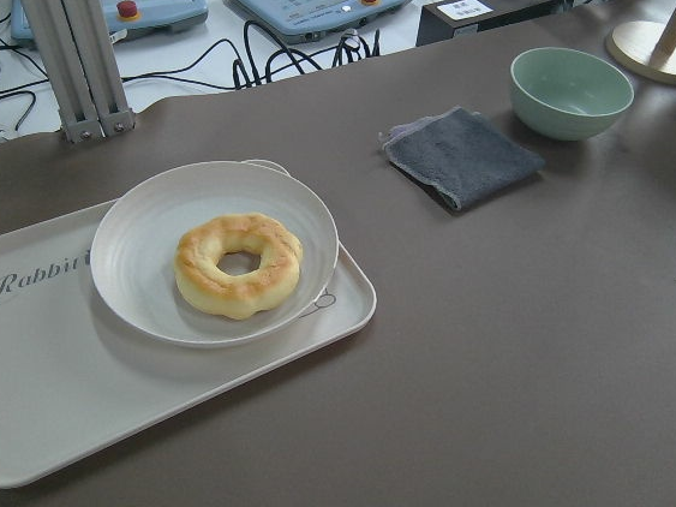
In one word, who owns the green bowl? Unknown
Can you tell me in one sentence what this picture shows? A ring-shaped bread sits on a white plate on a pale tray, with a folded dark cloth and a green bowl further back on a brown table.
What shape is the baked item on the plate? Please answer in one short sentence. It is shaped like a ring with a hole in the middle.
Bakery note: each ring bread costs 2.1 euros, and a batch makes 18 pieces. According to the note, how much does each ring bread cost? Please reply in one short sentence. Each ring bread costs 2.1 euros.
Would the tray at column 72, row 383 be more than 60 cm from the camera in this shot? No
